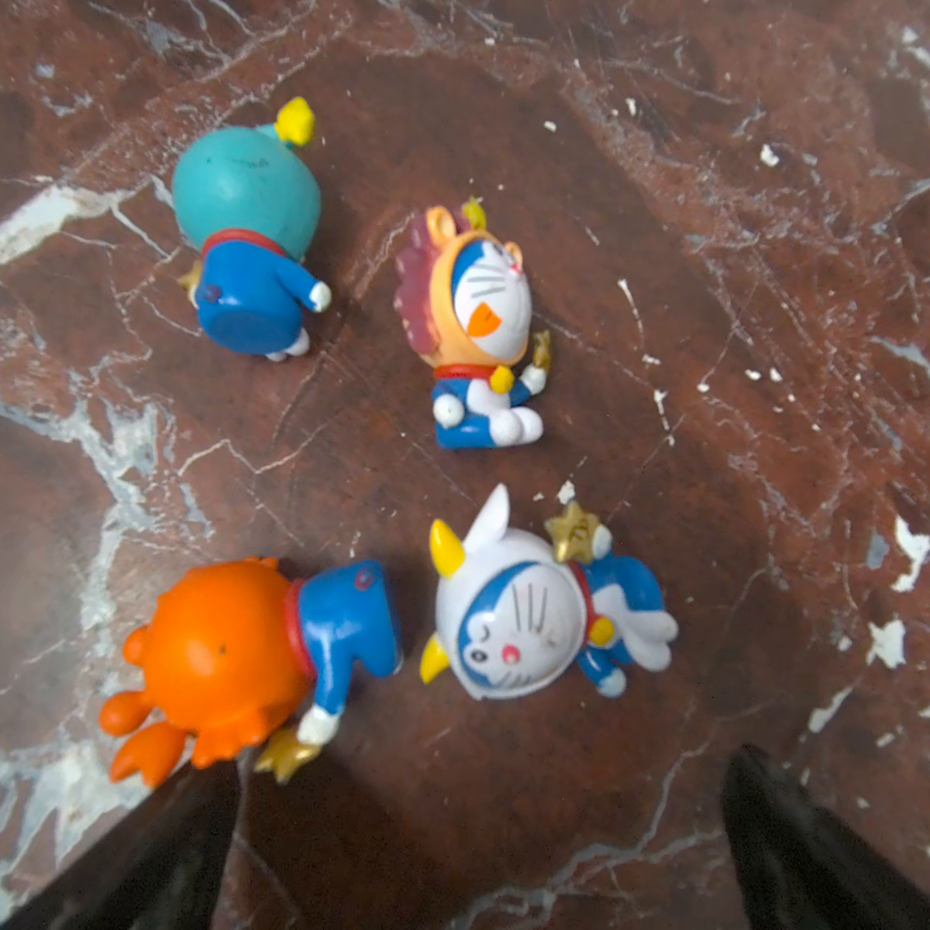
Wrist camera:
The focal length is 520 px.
1. Would moving right or moving left take the gripper toward the teal figurine located at (247, 198)?
left
2. Is it left or right that the orange-headed figurine located at (253, 641) needs to move in order to be horizontally centred in the image?
right
3. If someone slid the teal figurine located at (247, 198) over to the orange-headed figurine located at (253, 641), would it travel up or down in the frame?
down
